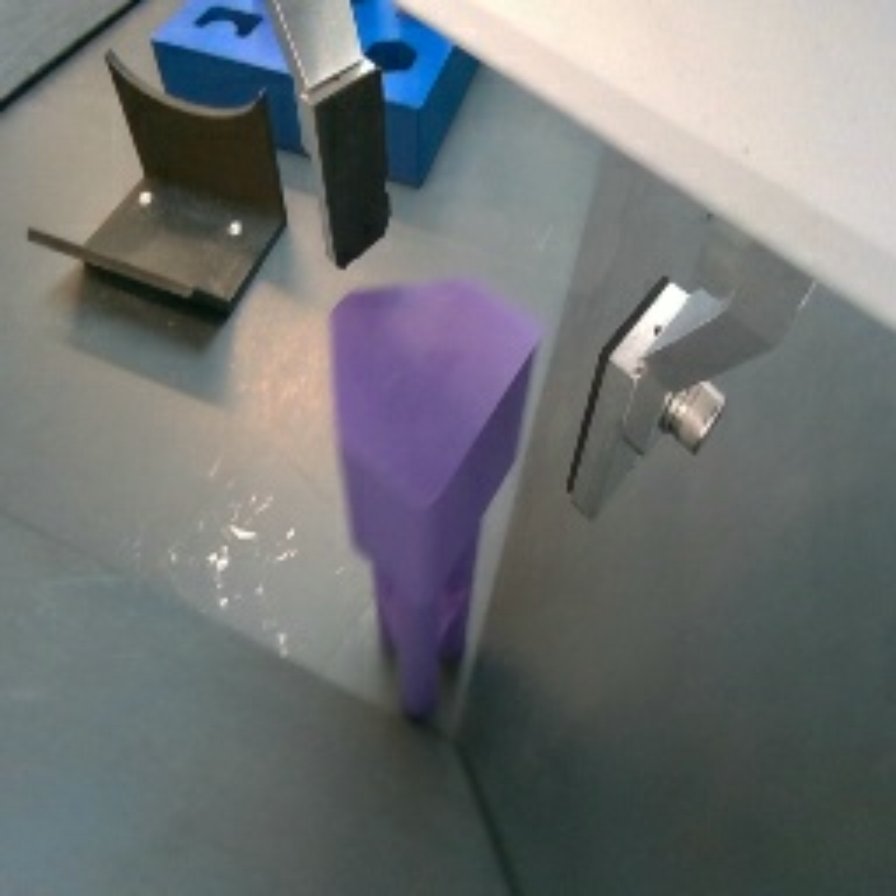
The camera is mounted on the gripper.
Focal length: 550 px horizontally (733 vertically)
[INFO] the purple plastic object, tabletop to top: 5.9 inches
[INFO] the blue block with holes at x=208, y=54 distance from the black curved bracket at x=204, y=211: 4.0 inches
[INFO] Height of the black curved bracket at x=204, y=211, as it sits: 2.3 inches
